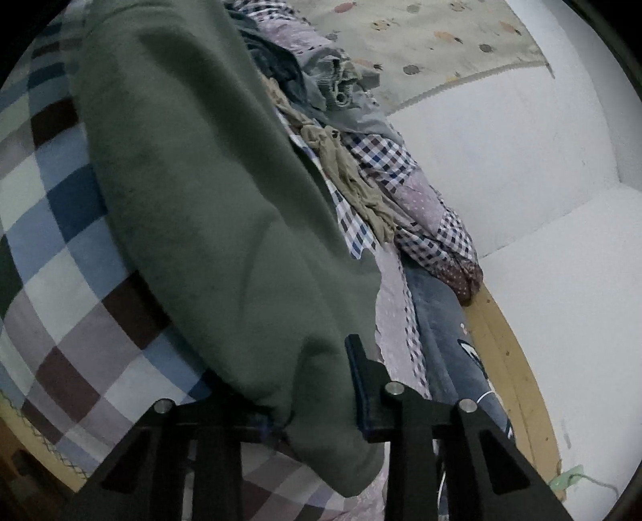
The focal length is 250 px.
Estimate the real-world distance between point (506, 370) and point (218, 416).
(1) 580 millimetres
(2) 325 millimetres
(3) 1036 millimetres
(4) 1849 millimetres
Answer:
3
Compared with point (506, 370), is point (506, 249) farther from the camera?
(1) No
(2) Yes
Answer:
2
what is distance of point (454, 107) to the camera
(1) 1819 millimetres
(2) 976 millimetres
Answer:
2
